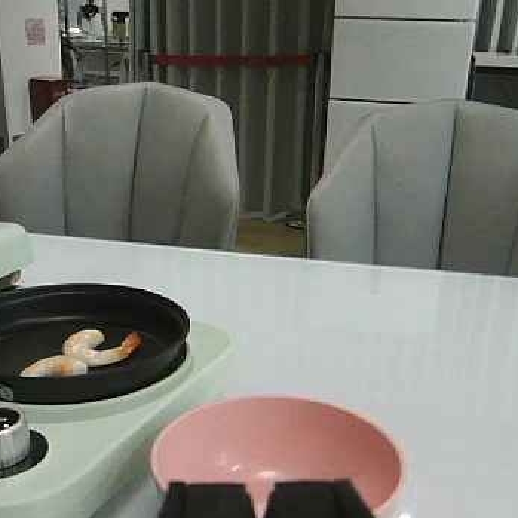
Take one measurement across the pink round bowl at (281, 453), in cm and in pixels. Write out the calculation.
True size ≈ 13.1 cm
Edge pixels: (150, 461), (402, 461)
Size in the image = 402 − 150 = 252 px
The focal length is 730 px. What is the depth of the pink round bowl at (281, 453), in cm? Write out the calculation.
Depth = focal length × true size / size in the image = 730 × 13.1 / 252 = 37.9 cm
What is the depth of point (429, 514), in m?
0.433
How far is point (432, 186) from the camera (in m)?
1.264
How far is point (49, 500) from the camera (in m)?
0.346
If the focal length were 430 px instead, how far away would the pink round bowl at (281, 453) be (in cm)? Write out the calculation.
Depth = focal length × true size / size in the image = 430 × 13.1 / 252 = 22.4 cm
